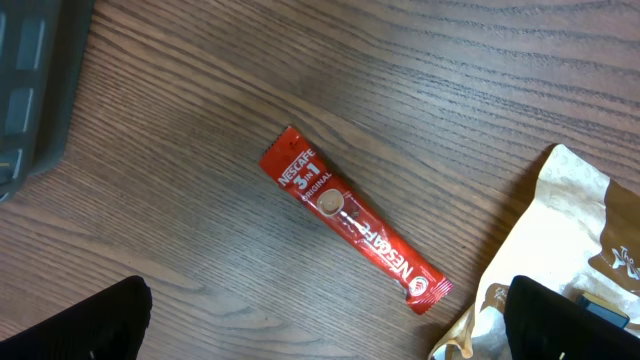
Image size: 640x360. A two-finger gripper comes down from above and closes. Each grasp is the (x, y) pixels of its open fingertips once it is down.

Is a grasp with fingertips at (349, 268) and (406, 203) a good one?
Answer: Yes

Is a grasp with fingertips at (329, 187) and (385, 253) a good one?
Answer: No

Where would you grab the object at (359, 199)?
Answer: [[335, 245], [385, 199]]

